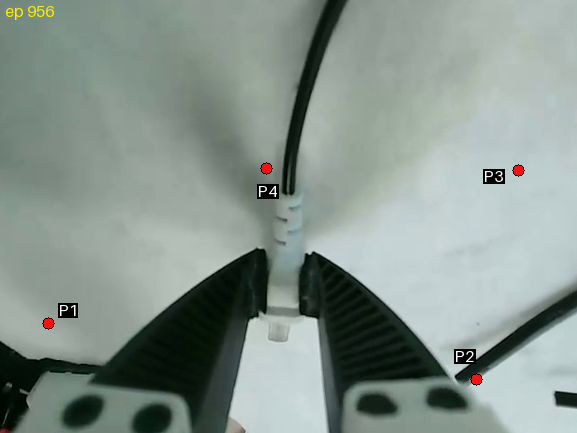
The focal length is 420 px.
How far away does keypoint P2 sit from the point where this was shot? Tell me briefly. Close to 15.3 centimetres.
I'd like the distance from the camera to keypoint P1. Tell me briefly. The depth is 18.8 centimetres.
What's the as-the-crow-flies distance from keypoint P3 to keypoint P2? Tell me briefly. I'd say 8.9 centimetres.
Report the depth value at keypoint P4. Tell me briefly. It's roughly 11.2 centimetres from the lens.
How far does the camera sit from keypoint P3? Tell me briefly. The camera is 10.0 centimetres from keypoint P3.
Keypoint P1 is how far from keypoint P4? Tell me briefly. Around 13.8 centimetres.
